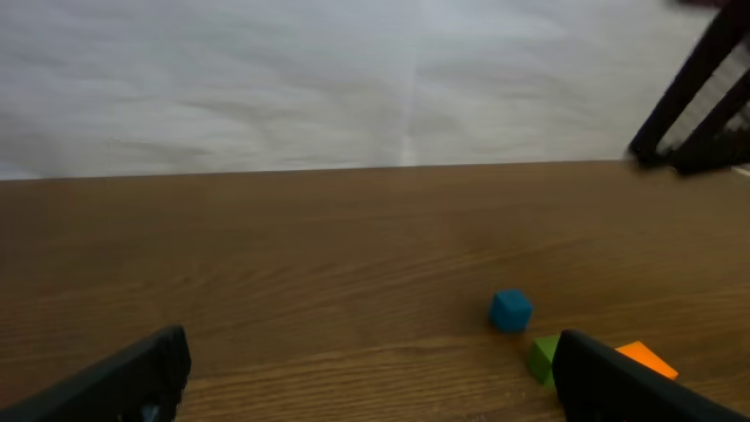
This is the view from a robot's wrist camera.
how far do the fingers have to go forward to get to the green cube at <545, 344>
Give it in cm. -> 16.1
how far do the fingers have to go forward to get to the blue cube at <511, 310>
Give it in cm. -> 20.0
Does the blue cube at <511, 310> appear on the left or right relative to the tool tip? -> right
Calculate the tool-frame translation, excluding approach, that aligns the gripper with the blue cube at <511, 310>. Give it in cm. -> right by 11.6, down by 15.5
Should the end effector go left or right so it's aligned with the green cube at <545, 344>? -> right
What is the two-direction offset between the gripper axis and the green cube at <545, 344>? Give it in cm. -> right by 13.3, down by 15.5
